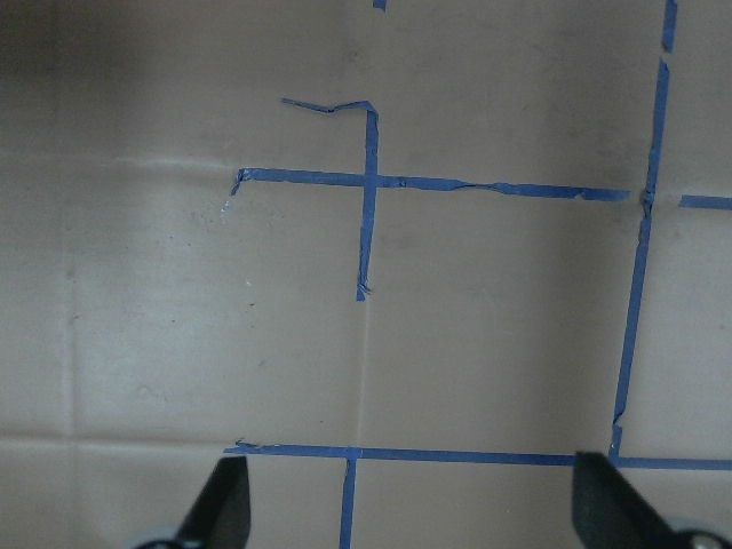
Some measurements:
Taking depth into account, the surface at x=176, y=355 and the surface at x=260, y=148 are 0.191 metres apart.
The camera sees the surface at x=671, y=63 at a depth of 0.438 metres.
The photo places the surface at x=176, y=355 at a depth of 0.458 metres.
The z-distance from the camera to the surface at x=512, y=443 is 0.481 metres.
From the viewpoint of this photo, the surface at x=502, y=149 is 0.443 metres away.
